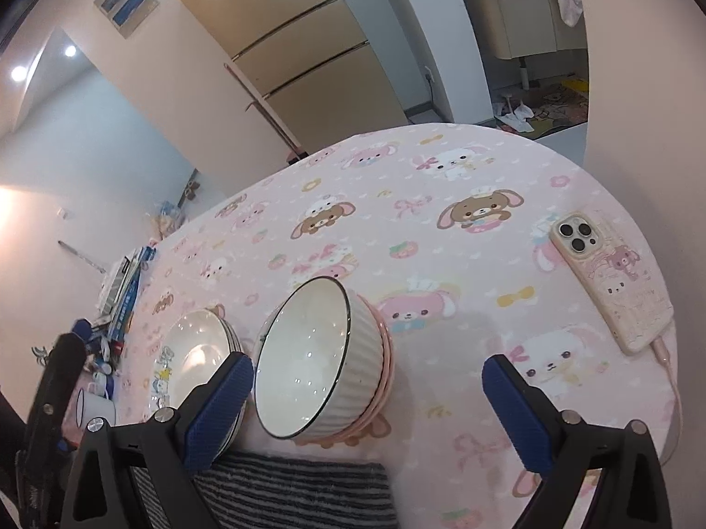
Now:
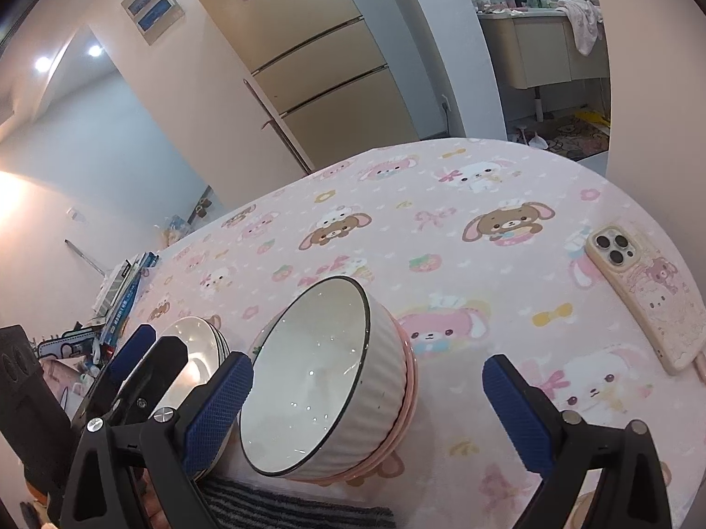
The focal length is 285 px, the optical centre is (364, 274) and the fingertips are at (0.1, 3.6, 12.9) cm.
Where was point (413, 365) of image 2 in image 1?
[389, 345]
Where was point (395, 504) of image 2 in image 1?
[386, 460]
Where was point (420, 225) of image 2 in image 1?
[398, 213]
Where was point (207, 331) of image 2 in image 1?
[215, 321]
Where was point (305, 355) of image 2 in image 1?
[302, 341]
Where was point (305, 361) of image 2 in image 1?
[302, 346]
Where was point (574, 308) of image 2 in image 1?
[535, 291]
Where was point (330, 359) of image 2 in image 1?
[322, 342]
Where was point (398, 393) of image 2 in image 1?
[376, 369]
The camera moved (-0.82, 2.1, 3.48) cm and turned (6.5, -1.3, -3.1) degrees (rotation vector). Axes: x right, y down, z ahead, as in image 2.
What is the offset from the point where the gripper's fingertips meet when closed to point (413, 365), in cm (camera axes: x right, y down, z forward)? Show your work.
Same point in image 1: (389, 345)
Lens distortion: too large to triangulate
Depth by eye: about 14.3 cm
Right of the camera: about 2.6 cm
Down from the camera: about 4.8 cm
From the fingertips = (right, down, depth) - fingertips = (2.6, 4.8, 14.3) - (0.1, 3.6, 12.9) = (2.5, 1.2, 1.4) cm
Between the fingers? maybe
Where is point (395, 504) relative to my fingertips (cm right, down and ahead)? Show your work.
Same point in image 1: (386, 460)
Lens distortion: too large to triangulate
Depth by eye: about 14.5 cm
Right of the camera: about 2.1 cm
Down from the camera: about 15.6 cm
From the fingertips = (right, down, depth) - fingertips = (2.1, 15.6, 14.5) - (0.1, 3.6, 12.9) = (2.0, 12.0, 1.6) cm
Between the fingers? no
